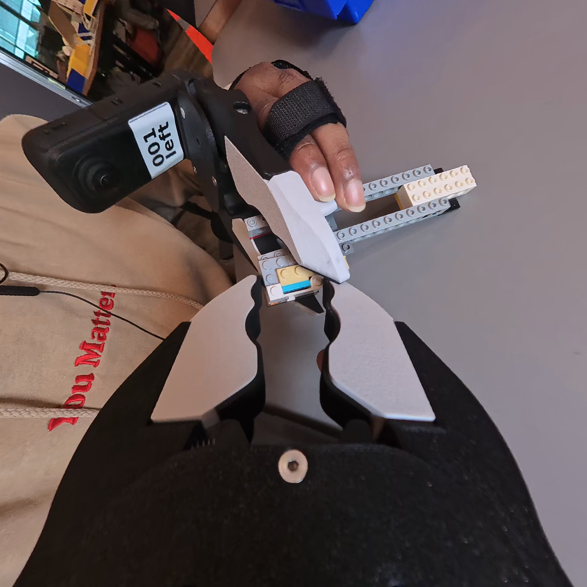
The estimated depth of the spot at pixel (70, 170) from the camera is 128 millimeters.
distance from the spot at pixel (249, 401) to the spot at pixel (35, 3) is roughly 6213 millimeters
Looking through the camera, the spot at pixel (32, 13) is about 3306 millimeters away.
Between the spot at pixel (35, 3) and the spot at pixel (131, 337), the one that lies farther from the camera is the spot at pixel (35, 3).
Of the two, the spot at pixel (280, 324) and the spot at pixel (249, 401), the farther is the spot at pixel (280, 324).
Relative to the camera, the spot at pixel (343, 33) sits at a depth of 269 millimeters.
